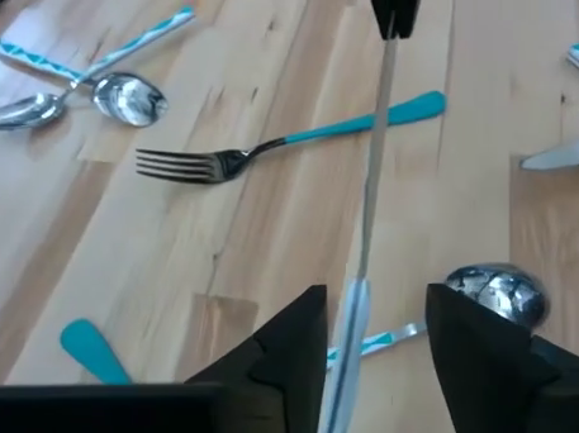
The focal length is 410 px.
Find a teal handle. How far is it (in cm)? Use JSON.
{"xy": [84, 341], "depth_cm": 22.8}
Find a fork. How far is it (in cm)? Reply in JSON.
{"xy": [216, 166], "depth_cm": 27.4}
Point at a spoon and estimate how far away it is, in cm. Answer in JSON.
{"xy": [29, 113], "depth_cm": 30.6}
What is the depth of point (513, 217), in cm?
23.3
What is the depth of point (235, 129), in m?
0.291
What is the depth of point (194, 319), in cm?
22.8
